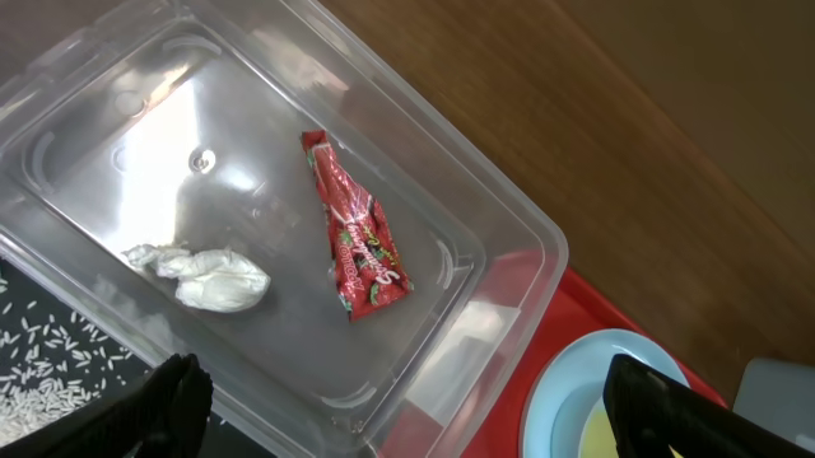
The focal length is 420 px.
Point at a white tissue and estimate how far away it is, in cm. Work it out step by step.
Pixel: (204, 276)
Opposite edges: (196, 308), (199, 252)
Span in pixels = √((199 − 196)² + (308 − 252)²) = 56 px
True span ≈ 3.3 cm
Depth = focal length × true span ÷ span in pixels = 420 × 3.3 ÷ 56 = 24.8 cm
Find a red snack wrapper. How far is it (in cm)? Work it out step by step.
Pixel: (359, 235)
Opposite edges: (314, 131), (381, 307)
Span in pixels = √((381 − 314)² + (307 − 131)²) = 188 px
True span ≈ 13.5 cm
Depth = focal length × true span ÷ span in pixels = 420 × 13.5 ÷ 188 = 30.2 cm
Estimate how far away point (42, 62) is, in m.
0.26
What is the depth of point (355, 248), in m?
0.29
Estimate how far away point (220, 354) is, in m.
0.27
